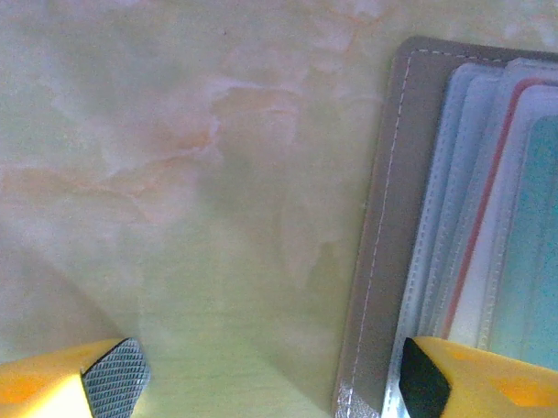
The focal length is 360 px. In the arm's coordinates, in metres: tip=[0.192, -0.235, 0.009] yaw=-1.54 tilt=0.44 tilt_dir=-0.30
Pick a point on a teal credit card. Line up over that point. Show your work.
Teal credit card: pixel (524, 330)
Spot straight below the gripper: (268, 332)
Error right in the image ~ 0.067 m
Error up in the image ~ 0.001 m
Image right, in the arm's axes = (cos(yaw), sin(yaw)) = (cos(-1.54), sin(-1.54)) = (0.031, -1.000)
Image up, in the arm's axes = (-sin(yaw), cos(yaw)) = (1.000, 0.031)
Move = error right * image right + error up * image up = 0.067 * (0.031, -1.000) + 0.001 * (1.000, 0.031) = (0.003, -0.067) m
New position = tip + move = (0.192, -0.235) + (0.003, -0.067) = (0.195, -0.302) m
Distance to move = sqrt(0.003**2 + (-0.067)**2) = 0.067 m
Lined up already (within 0.02 m)? 0.067 >= 0.02, so no
